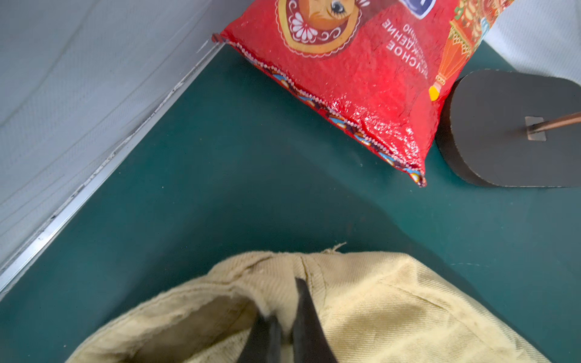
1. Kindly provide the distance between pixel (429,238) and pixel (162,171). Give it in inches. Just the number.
10.1
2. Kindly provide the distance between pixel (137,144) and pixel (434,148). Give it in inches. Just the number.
11.4
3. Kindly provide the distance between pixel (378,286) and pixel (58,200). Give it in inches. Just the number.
9.9
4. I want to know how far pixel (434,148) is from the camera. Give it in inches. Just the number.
8.6
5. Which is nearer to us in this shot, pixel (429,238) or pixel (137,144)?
pixel (137,144)
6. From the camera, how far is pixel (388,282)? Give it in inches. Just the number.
5.8
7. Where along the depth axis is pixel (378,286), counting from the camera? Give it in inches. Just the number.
5.8
